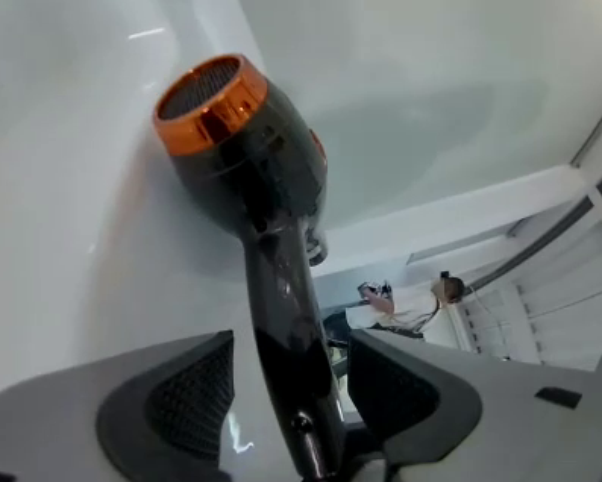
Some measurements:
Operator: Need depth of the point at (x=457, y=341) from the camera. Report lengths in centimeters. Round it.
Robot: 356 centimeters
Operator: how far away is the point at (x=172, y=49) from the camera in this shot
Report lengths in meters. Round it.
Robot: 0.16 meters
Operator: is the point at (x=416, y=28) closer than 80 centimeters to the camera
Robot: Yep
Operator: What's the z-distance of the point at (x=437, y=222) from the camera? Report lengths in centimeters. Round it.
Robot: 114 centimeters
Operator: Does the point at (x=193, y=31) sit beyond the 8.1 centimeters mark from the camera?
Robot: Yep
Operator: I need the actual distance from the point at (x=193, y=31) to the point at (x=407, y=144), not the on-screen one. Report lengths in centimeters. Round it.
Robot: 76 centimeters
